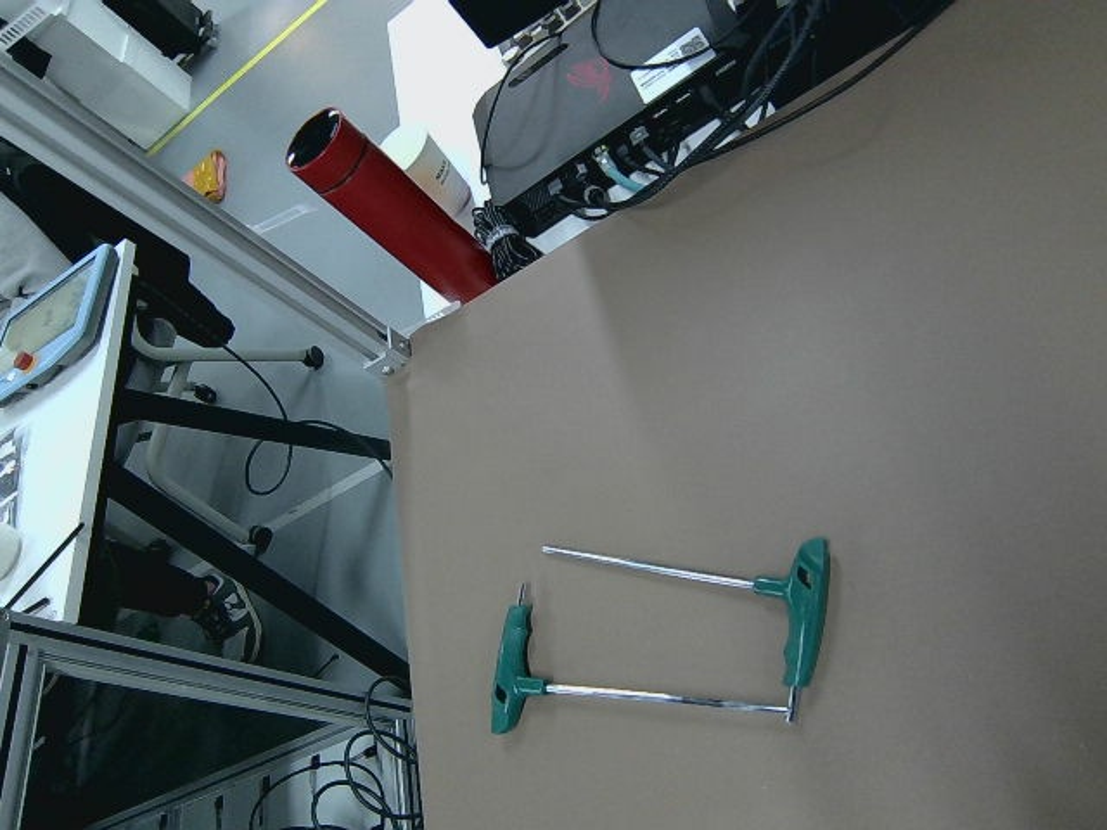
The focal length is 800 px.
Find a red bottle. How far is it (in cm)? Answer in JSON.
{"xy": [390, 197], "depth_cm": 69.7}
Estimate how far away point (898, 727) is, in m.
0.402
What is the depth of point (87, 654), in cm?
100.0
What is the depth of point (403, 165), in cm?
83.0
